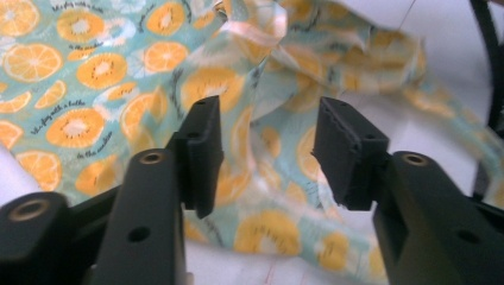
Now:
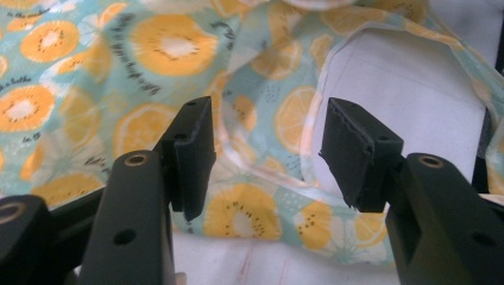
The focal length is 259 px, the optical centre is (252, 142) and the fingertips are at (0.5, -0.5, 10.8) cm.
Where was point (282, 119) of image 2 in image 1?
[303, 149]
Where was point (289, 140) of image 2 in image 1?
[308, 169]
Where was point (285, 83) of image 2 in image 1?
[307, 117]
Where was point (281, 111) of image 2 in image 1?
[302, 142]
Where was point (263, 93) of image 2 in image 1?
[287, 124]
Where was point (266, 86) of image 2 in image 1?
[290, 118]
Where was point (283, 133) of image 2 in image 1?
[304, 162]
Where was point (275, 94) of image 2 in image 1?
[297, 126]
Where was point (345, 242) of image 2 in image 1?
[359, 270]
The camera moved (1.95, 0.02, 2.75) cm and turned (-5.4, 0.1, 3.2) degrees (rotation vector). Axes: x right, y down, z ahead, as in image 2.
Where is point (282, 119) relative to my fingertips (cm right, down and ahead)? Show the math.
In image 1: (303, 149)
Lens distortion: small
Corrected for the turn = (303, 149) rotated by (5.4, -0.1, -3.2) degrees = (302, 122)
Disparity in x = 302 − 282 = 20 px
Pixels from centre = 302 − 252 = 50 px
Depth = (focal length × move right − pixels from centre × move ahead) ÷ disparity = (259 × 1.95 − 50 × 2.75) ÷ 20 = (505.05 − 137.5) ÷ 20 = 367.55 ÷ 20 = 18.4 cm
Right of the camera = (x − centre x) × depth ÷ focal length = (282 − 252) × 18.4 ÷ 259 = 2.1 cm
Down from the camera = (y − centre y) × depth ÷ focal length = (119 − 142) × 18.4 ÷ 259 = -1.6 cm
From the fingertips = (right, down, depth) − fingertips = (2.1, -1.6, 18.4) − (0.5, -0.5, 10.8) = (1.6, -1.1, 7.6) cm
Between the fingers? no
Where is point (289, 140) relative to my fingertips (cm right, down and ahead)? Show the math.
In image 1: (308, 169)
Lens distortion: small
Corrected for the turn = (308, 169) rotated by (5.4, -0.1, -3.2) degrees = (308, 141)
Disparity in x = 308 − 289 = 19 px
Pixels from centre = 308 − 252 = 56 px
Depth = (focal length × move right − pixels from centre × move ahead) ÷ disparity = (259 × 1.95 − 56 × 2.75) ÷ 19 = (505.05 − 154) ÷ 19 = 351.05 ÷ 19 = 18.5 cm
Right of the camera = (x − centre x) × depth ÷ focal length = (289 − 252) × 18.5 ÷ 259 = 2.6 cm
Down from the camera = (y − centre y) × depth ÷ focal length = (140 − 142) × 18.5 ÷ 259 = -0.1 cm
From the fingertips = (right, down, depth) − fingertips = (2.6, -0.1, 18.5) − (0.5, -0.5, 10.8) = (2.1, 0.4, 7.7) cm
Between the fingers? no
